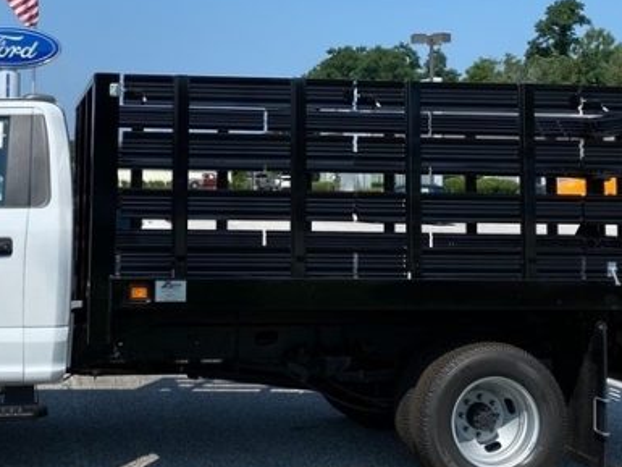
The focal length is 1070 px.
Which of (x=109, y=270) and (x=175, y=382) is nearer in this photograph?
(x=109, y=270)

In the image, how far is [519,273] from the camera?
6.26m

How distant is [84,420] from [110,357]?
1.89 meters

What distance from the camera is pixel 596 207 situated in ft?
20.7

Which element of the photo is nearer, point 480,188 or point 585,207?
point 585,207

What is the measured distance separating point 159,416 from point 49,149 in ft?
9.41

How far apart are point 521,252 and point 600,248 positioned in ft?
1.60

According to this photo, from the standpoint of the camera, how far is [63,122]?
592 centimetres

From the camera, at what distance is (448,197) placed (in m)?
6.07

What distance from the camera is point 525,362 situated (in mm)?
6345

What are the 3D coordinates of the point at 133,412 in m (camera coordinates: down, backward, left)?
(1.33, -8.09, 1.33)

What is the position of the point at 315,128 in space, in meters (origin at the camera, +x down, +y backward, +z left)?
(-0.58, -5.87, -0.02)

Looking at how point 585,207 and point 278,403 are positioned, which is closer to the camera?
point 585,207

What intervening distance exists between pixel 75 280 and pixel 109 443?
5.03 ft

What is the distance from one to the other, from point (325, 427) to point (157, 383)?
6.43ft

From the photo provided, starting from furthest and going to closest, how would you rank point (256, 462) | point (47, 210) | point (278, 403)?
point (278, 403) → point (256, 462) → point (47, 210)

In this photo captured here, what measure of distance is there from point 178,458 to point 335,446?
1088mm

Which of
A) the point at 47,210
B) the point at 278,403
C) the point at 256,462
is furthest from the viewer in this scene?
the point at 278,403

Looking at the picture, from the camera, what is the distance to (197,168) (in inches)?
226

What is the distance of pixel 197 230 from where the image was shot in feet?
19.3

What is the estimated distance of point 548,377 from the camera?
6.37 metres

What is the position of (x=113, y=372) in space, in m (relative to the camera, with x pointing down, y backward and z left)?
(0.81, -6.28, 1.15)

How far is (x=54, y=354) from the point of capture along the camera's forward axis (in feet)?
18.9
